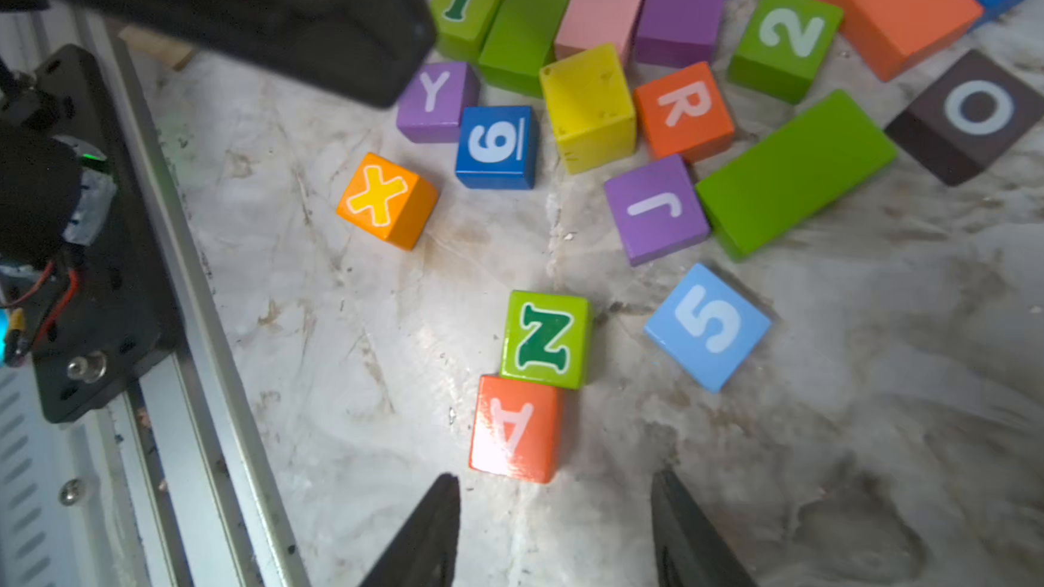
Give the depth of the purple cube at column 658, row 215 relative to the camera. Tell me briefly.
I'd say 5.6 in.
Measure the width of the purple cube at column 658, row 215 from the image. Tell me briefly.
My estimate is 1.1 in.
